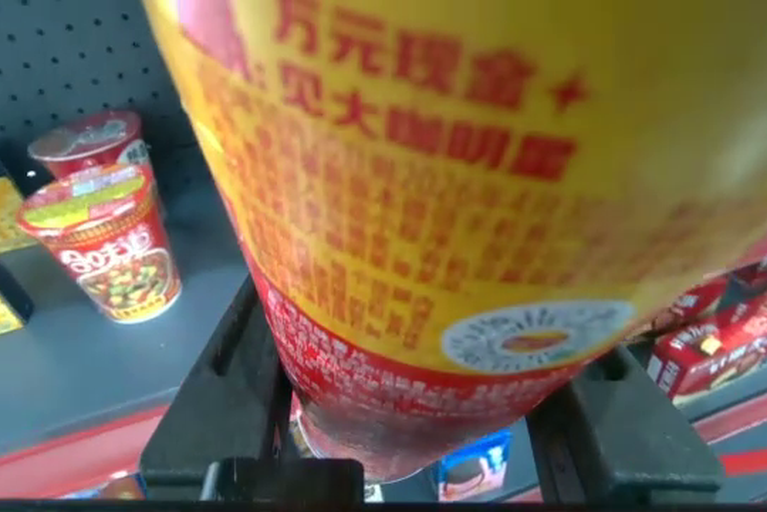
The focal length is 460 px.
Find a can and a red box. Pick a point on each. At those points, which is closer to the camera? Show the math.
Can: at (88, 215), depth ~ 31.6 cm
Red box: at (698, 363), depth ~ 64.4 cm
Depths: 31.6 < 64.4
Closer to the camera: can
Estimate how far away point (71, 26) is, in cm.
42.1
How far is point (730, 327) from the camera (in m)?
0.68
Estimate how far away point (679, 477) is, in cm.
6.7
